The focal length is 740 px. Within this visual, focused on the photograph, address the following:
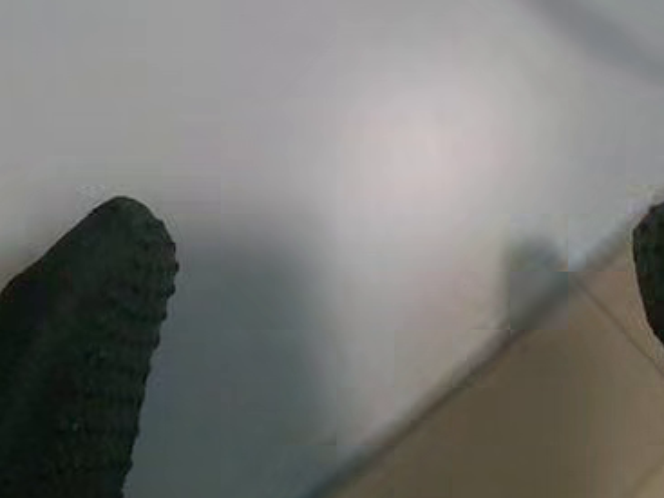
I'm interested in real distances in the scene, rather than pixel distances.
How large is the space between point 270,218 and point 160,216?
1.8cm

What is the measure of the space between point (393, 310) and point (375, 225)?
1.5cm

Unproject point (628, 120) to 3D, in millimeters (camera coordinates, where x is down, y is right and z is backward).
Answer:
(-29, 68, -162)

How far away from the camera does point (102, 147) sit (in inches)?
4.97

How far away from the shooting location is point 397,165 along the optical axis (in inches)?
5.30

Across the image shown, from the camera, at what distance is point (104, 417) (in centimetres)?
7.5

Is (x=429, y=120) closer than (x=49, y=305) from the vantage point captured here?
No

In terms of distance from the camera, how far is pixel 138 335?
0.085m

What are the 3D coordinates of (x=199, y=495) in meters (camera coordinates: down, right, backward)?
(0.035, -0.019, -0.108)

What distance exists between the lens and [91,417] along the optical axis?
0.072 meters

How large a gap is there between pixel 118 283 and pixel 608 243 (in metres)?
0.103

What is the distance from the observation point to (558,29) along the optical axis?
16.8 cm

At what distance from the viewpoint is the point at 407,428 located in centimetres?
11.9

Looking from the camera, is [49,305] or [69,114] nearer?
[49,305]

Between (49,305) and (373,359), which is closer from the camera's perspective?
(49,305)

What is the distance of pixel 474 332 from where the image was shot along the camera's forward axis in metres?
0.130

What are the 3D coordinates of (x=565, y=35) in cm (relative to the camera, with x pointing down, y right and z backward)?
(-5.0, 5.5, -16.8)

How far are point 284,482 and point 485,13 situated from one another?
0.361 ft

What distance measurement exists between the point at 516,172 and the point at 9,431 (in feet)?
0.363

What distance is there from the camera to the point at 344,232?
0.126 metres
